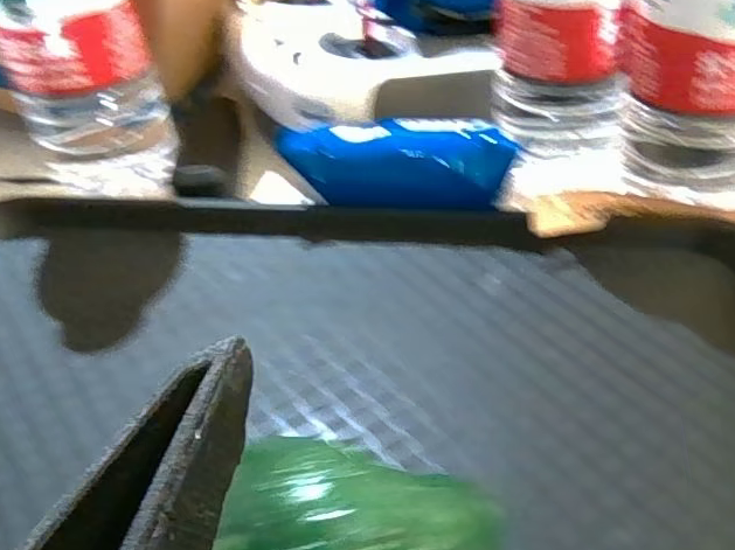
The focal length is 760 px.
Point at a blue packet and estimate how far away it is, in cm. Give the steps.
Location: (407, 165)
Endpoints: (291, 164), (510, 164)
Size in the image = 510 - 291 = 219 px
Physical size ≈ 10.2 cm
Distance from the camera = focal length * physical size / size in the image = 760 * 10.2 / 219 = 35.4 cm
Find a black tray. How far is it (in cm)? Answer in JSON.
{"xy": [625, 375], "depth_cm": 29.1}
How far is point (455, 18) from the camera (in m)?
0.417
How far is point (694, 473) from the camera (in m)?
0.257
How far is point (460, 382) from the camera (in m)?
0.289
